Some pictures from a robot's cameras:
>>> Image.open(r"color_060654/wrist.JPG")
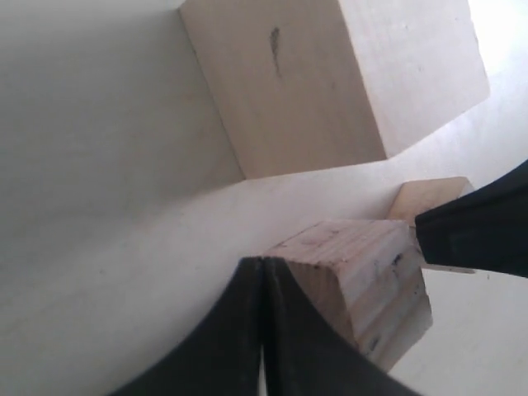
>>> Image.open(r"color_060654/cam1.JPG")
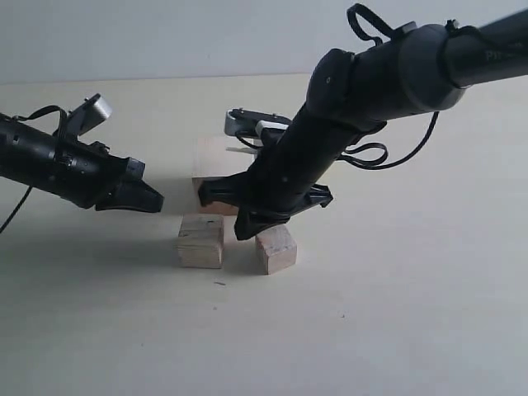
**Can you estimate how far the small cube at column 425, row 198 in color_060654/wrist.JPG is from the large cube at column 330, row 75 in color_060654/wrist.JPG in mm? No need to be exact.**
That's roughly 139 mm.

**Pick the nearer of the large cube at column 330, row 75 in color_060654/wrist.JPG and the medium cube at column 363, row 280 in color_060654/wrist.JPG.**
The large cube, by the look of it.

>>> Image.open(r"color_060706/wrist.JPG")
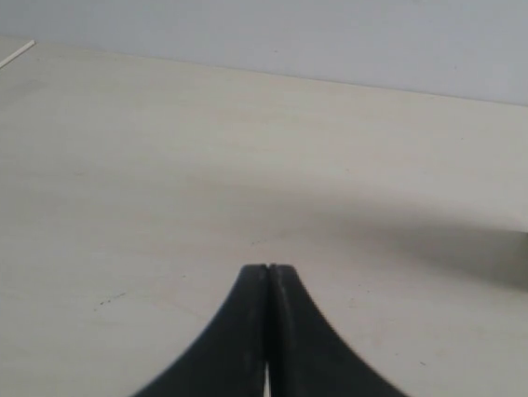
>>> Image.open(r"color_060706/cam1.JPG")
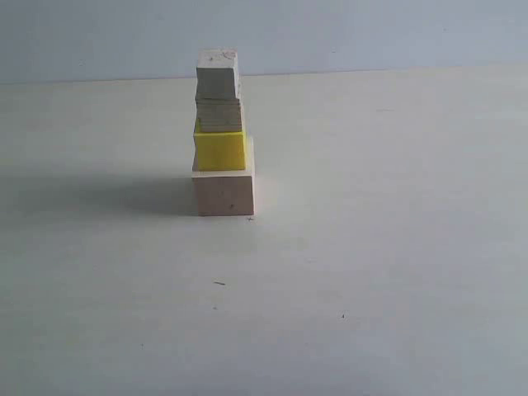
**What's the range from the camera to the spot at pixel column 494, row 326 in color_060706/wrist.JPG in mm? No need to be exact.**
The spot at pixel column 494, row 326 in color_060706/wrist.JPG sits about 337 mm away.

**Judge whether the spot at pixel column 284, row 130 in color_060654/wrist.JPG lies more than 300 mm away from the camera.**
No

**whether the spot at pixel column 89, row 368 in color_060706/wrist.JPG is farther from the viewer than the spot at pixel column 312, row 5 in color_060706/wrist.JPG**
No

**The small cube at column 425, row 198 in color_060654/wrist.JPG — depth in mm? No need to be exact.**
About 237 mm from the camera.

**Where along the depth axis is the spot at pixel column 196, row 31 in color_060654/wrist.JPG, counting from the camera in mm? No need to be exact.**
That's 170 mm.

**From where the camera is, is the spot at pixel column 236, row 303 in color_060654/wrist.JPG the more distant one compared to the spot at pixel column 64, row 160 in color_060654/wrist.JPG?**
No

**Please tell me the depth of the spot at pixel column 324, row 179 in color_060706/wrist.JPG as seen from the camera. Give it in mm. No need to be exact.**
Depth: 459 mm.

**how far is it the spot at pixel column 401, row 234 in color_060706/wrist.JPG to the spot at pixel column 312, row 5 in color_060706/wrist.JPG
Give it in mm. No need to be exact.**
My estimate is 344 mm.

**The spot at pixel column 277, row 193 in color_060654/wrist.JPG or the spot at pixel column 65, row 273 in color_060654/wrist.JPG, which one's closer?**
Going with the spot at pixel column 65, row 273 in color_060654/wrist.JPG.

